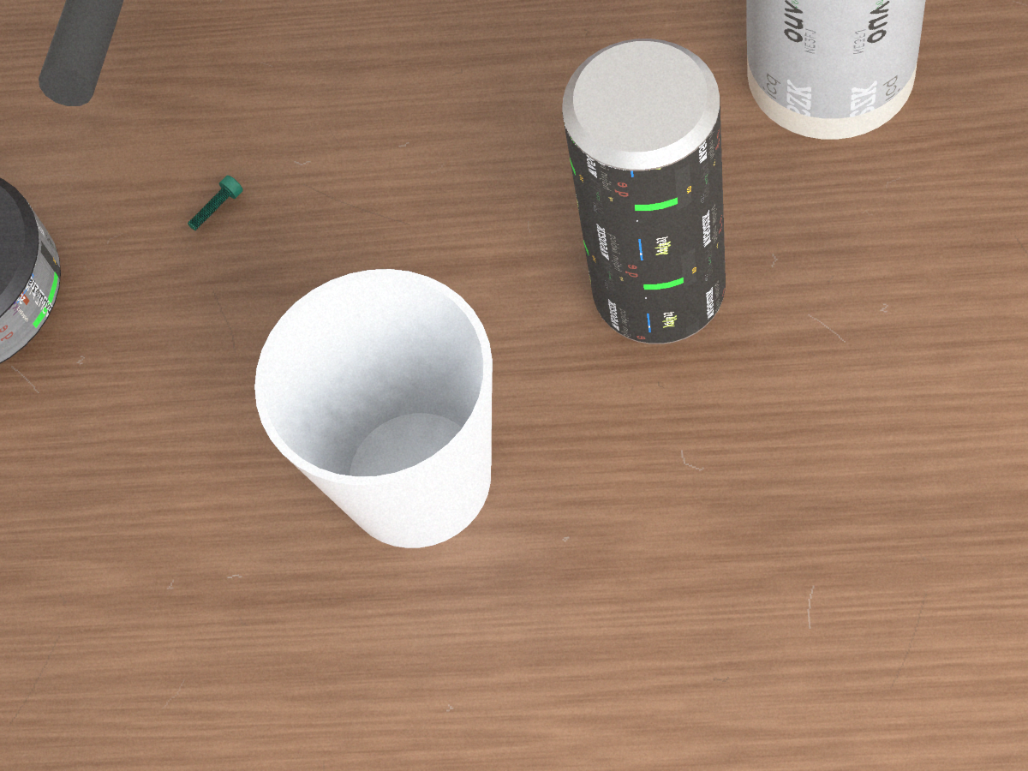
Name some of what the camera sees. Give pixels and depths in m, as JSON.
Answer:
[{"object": "bolt", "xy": [217, 200], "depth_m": 0.762}]

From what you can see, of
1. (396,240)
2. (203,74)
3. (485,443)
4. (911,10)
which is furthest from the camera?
(203,74)

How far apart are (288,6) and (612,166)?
10.57 inches

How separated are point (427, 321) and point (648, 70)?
121 mm

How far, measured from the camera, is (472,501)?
26.45 inches

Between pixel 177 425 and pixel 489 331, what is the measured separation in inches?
5.13

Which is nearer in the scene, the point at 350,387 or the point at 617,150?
the point at 617,150

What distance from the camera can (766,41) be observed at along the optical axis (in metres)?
0.712

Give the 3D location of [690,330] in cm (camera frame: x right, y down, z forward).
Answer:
(6.9, -2.2, 70.6)

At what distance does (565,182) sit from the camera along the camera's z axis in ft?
2.472

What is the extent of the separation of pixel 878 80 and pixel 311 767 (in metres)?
0.343

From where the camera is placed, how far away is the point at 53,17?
0.825 meters

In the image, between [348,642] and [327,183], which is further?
[327,183]

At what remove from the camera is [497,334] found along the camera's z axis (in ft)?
2.381

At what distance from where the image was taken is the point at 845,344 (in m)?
0.705

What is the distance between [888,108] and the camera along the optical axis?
29.11 inches

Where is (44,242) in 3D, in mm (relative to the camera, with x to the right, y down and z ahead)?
(-193, -59, 744)

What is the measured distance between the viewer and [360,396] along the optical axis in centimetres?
69.0
